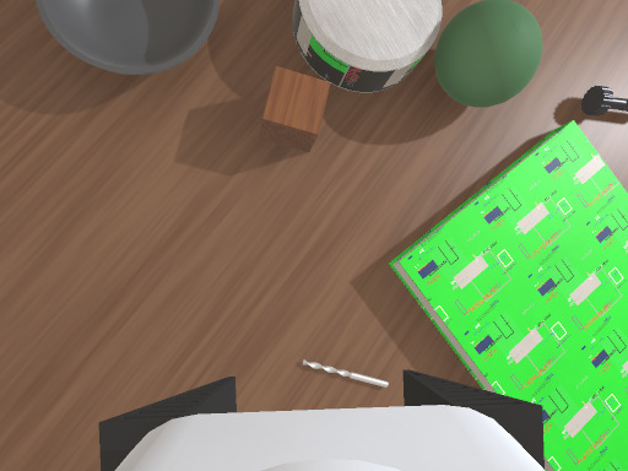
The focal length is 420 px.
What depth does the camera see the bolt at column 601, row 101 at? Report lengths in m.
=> 0.277 m
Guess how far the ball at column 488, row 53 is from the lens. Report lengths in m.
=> 0.224 m
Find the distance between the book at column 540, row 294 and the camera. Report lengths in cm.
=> 25.1 cm
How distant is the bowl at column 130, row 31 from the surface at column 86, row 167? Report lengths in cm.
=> 8.2 cm
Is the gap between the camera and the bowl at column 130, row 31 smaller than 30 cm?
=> Yep
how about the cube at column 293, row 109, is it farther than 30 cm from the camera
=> Nope
